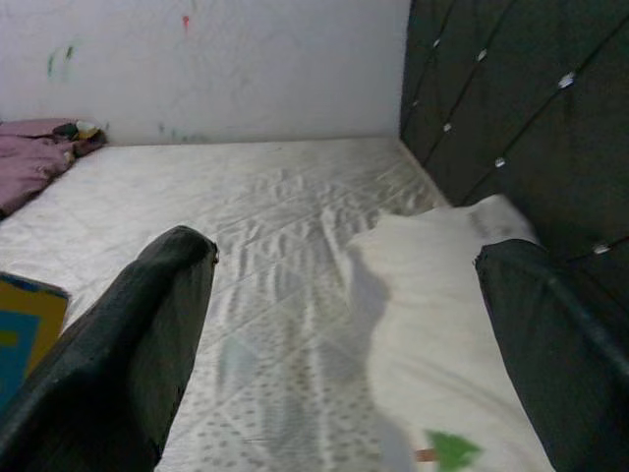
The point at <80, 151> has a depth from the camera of 1.334 metres.
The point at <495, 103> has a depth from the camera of 0.774 metres.
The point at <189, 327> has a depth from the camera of 0.086 metres.
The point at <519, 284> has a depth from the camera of 0.086 metres.
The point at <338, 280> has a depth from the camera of 0.780 metres.
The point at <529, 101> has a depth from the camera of 0.670 metres.
